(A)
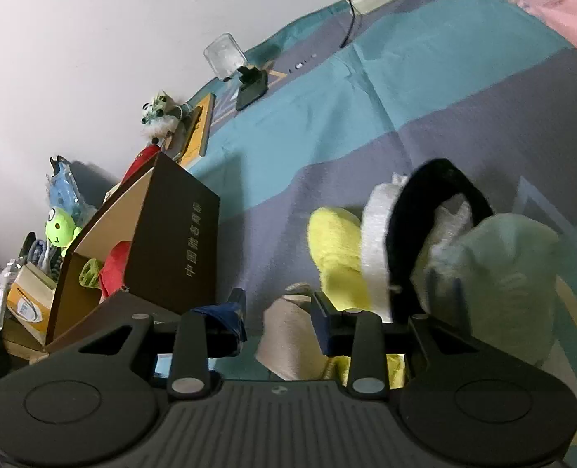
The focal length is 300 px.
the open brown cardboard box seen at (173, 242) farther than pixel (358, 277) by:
4.6 inches
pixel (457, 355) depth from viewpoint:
2.5 inches
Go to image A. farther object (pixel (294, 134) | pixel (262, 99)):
pixel (262, 99)
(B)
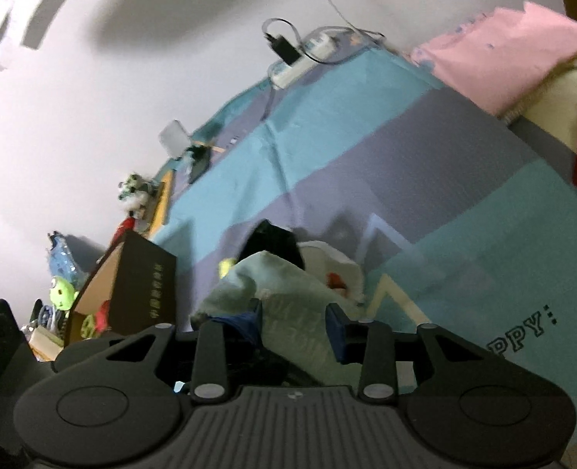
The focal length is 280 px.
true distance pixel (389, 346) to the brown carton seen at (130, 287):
14.9 inches
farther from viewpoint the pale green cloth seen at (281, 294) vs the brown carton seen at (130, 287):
the brown carton
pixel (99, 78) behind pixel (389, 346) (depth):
17.6 inches
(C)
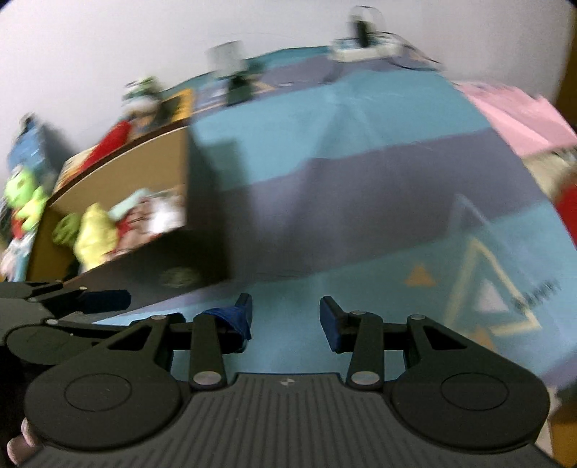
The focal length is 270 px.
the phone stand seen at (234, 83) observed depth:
22.0 inches
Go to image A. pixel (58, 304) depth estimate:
16.0 inches
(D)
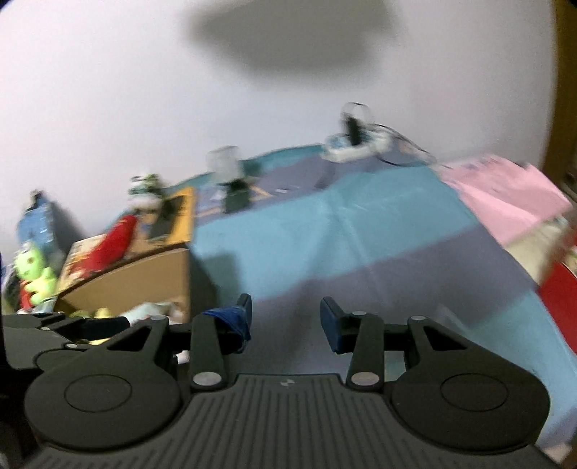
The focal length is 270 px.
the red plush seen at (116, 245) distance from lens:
22.0 inches
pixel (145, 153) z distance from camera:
24.6 inches
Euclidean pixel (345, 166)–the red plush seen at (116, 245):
23.3 inches
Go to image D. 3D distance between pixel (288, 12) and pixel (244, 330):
25.5 inches
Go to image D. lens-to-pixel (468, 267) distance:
13.8 inches
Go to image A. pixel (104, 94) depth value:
24.4 inches
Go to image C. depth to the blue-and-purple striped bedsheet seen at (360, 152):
14.5 inches
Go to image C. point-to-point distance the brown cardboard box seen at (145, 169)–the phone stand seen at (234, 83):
13.1 inches
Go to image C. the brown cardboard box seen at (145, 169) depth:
14.6 inches
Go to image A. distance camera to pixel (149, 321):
3.1 inches
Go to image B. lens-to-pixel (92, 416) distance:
1.6 inches
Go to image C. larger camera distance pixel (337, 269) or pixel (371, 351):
pixel (337, 269)
